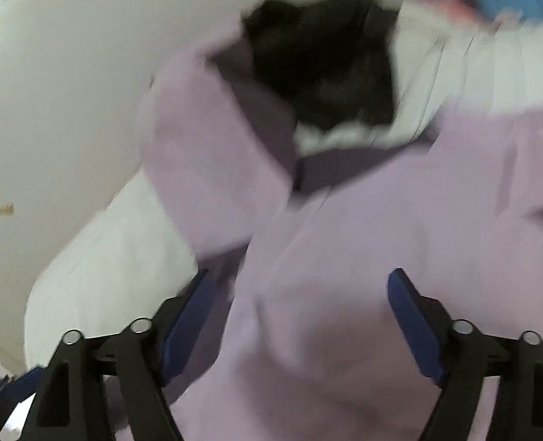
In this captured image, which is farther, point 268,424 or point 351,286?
point 351,286

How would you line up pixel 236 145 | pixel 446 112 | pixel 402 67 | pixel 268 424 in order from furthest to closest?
pixel 402 67 > pixel 236 145 > pixel 446 112 > pixel 268 424

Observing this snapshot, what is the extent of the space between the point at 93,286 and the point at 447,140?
0.427 m

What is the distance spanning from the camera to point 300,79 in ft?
1.311

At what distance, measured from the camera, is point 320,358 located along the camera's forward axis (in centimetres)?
15.4

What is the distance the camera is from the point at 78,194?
0.559 metres

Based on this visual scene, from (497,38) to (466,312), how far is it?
21.56 inches

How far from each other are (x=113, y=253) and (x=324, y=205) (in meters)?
0.263

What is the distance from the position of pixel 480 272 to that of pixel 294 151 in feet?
0.937

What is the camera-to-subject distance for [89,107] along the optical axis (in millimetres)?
522

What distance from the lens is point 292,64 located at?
377mm

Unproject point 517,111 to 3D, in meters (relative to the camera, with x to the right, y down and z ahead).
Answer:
(0.318, -0.139, 0.215)

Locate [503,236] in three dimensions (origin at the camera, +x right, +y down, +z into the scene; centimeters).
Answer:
(16.4, 1.5, 13.7)

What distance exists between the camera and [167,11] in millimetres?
543

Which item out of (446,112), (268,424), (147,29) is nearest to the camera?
(268,424)

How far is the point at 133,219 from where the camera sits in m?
0.322

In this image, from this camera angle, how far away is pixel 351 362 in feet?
0.471

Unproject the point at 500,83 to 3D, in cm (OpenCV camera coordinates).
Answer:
(33.5, -19.9, 24.5)

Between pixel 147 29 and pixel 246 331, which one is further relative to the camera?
pixel 147 29

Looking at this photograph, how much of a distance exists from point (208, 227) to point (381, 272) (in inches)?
6.75

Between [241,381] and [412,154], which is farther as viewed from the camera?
[412,154]

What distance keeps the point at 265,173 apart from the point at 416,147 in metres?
0.171

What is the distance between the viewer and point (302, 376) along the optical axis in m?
0.151
